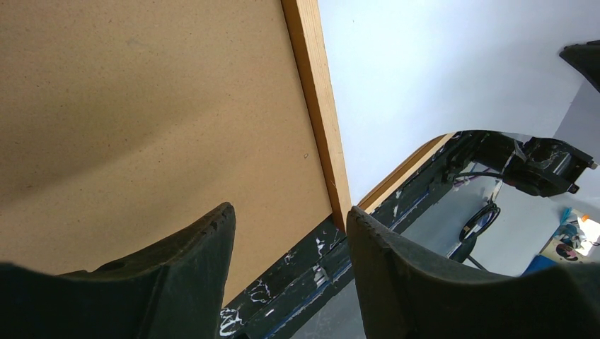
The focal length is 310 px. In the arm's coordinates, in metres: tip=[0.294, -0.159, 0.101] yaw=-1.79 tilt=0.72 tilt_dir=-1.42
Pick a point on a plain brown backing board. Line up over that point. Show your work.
Plain brown backing board: at (155, 121)
Spot straight below the gripper: (211, 141)
Offset right in the picture ≈ -0.030 m
Offset up in the picture ≈ 0.024 m
Picture right, in the arm's axes = (cos(yaw), sin(yaw)) = (cos(-1.79), sin(-1.79)) = (-0.217, -0.976)
Picture up, in the arm's axes = (-sin(yaw), cos(yaw)) = (0.976, -0.217)
Move = offset right × picture right + offset up × picture up = -0.030 × (-0.217, -0.976) + 0.024 × (0.976, -0.217) = (0.030, 0.024) m
Goal = tip + move = (0.294, -0.159) + (0.030, 0.024) = (0.324, -0.135) m
Length of the move = √(0.030² + 0.024²) = 0.038 m
Lined up before moving (within 0.02 m)? 0.038 ≥ 0.02, so no
